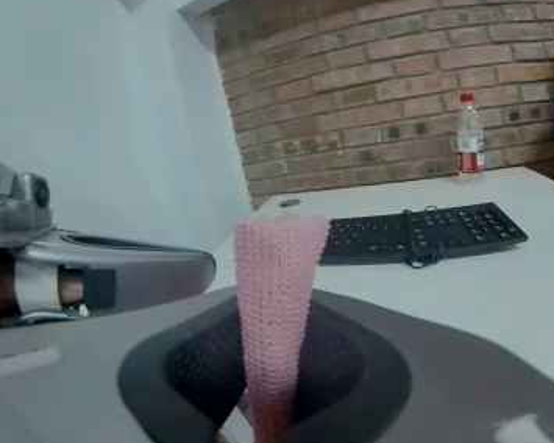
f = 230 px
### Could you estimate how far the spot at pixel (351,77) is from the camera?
57.7cm

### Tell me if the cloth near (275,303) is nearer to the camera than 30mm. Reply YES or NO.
NO

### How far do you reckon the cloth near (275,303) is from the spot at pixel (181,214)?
63.1cm

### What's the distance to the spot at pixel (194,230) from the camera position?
68.2cm

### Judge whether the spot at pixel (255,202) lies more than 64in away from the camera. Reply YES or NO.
NO

